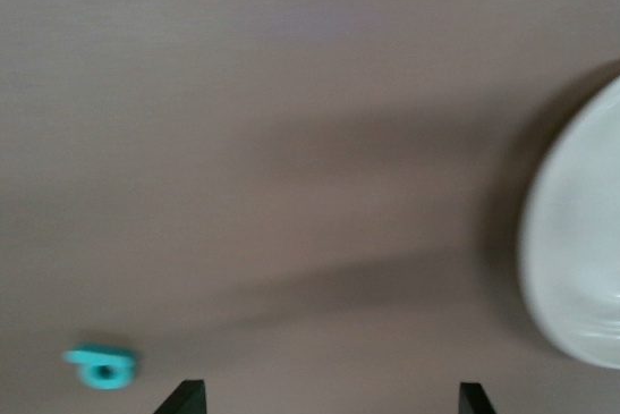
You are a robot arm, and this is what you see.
The gripper is lined up with the beige plate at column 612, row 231 once it moves 16.2cm right and 4.8cm up.
The approach-axis offset between the TCP and the beige plate is 10.7cm.
